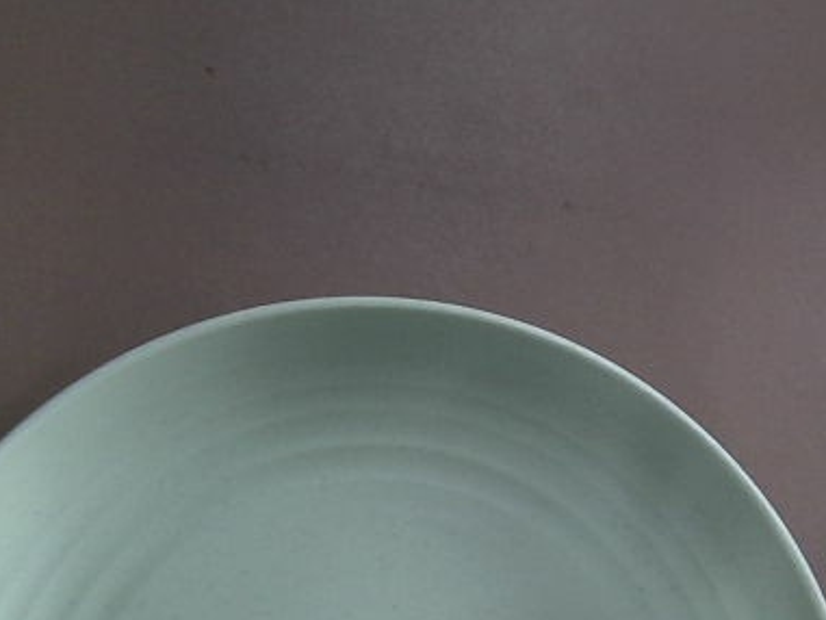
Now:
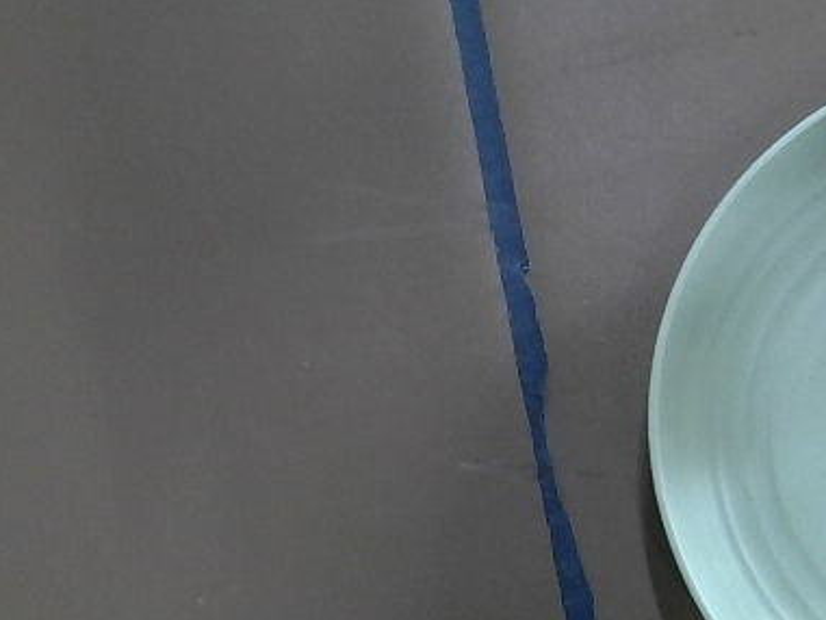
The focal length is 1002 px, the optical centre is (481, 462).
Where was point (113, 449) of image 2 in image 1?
out of view
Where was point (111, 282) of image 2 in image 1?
out of view
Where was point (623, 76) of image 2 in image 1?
[89, 156]
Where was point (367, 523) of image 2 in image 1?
out of view
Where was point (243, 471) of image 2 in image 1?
out of view
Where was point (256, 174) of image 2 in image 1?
out of view
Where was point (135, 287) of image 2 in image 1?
out of view
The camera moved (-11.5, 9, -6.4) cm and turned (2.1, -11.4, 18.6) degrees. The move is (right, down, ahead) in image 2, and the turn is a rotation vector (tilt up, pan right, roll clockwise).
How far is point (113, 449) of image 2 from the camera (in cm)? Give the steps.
Same point in image 1: out of view, so can't triangulate
Depth by eye ≈ 34.2 cm
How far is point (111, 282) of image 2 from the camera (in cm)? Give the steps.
Same point in image 1: out of view, so can't triangulate
Depth by eye ≈ 35.0 cm
